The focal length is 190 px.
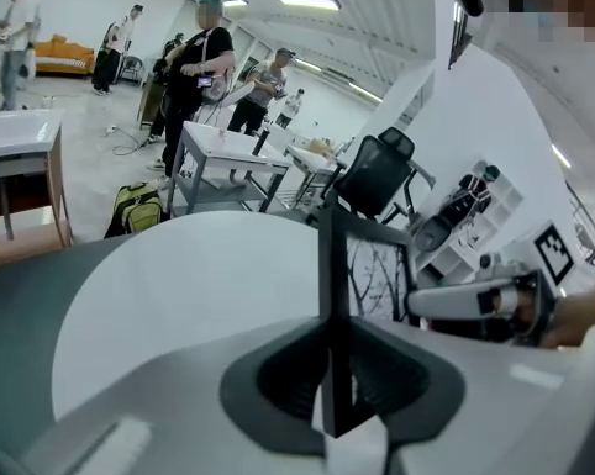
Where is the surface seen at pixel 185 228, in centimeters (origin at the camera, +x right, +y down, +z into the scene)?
(-15.6, -1.0, 24.9)

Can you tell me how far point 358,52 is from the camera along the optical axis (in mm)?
2624

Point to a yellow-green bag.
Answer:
(138,204)

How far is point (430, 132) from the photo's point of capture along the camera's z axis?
219.6 centimetres

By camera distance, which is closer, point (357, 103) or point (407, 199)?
point (407, 199)

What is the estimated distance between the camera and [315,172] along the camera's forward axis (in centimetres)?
169.4

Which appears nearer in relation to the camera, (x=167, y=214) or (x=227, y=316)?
(x=227, y=316)

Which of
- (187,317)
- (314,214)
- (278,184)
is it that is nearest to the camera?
(187,317)

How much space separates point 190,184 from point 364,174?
4.495 ft

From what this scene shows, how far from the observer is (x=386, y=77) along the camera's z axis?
9.762ft

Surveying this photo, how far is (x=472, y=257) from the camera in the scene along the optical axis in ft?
6.47

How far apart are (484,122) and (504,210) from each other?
56.53 inches

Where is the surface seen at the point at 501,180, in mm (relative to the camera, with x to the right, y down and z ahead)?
(2933, -806, 1640)

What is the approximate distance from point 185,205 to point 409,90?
271.1 centimetres

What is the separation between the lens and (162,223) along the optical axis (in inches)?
9.17

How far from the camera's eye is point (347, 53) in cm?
294.1

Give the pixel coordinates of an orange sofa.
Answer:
(64, 54)

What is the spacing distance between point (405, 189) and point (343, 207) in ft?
2.51

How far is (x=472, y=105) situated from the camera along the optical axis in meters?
1.69
